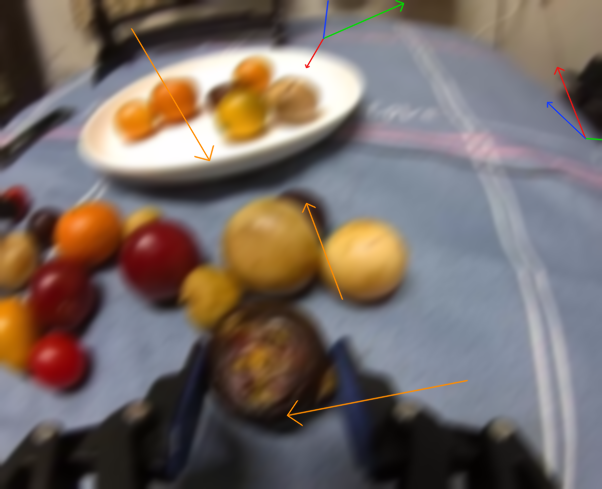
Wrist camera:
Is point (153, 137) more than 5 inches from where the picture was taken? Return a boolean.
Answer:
true
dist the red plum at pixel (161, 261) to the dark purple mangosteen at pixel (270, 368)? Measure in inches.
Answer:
about 2.9 inches
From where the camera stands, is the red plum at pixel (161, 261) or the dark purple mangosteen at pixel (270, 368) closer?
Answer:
the dark purple mangosteen
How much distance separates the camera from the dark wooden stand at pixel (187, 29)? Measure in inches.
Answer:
about 18.9 inches
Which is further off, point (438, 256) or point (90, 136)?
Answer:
point (90, 136)
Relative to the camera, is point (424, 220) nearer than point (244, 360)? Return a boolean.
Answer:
false
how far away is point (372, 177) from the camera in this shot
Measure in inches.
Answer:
about 8.3 inches
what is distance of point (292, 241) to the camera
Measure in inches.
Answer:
about 5.3 inches
